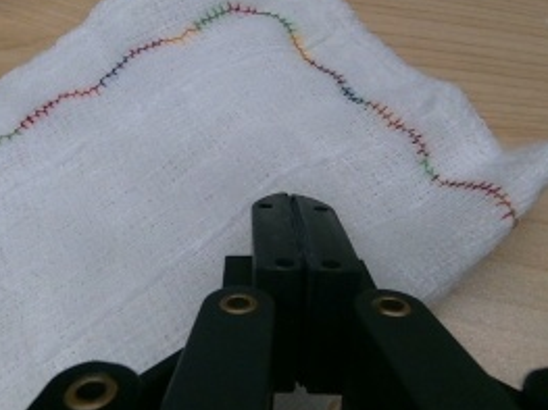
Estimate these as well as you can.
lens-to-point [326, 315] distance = 7 cm
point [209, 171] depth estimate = 11 cm
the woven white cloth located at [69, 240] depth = 10 cm
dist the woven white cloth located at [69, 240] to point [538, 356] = 11 cm
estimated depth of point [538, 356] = 10 cm
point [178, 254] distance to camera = 10 cm
